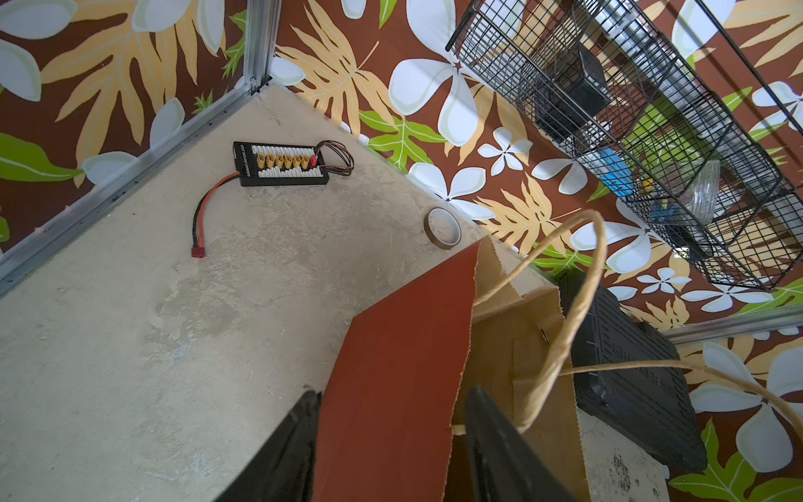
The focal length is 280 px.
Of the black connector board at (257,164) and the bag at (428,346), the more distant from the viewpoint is the black connector board.
